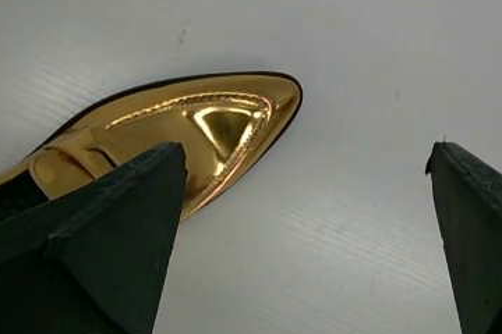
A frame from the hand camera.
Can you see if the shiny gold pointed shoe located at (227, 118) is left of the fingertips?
yes
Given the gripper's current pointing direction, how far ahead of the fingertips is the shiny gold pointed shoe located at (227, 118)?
approx. 0.134 metres
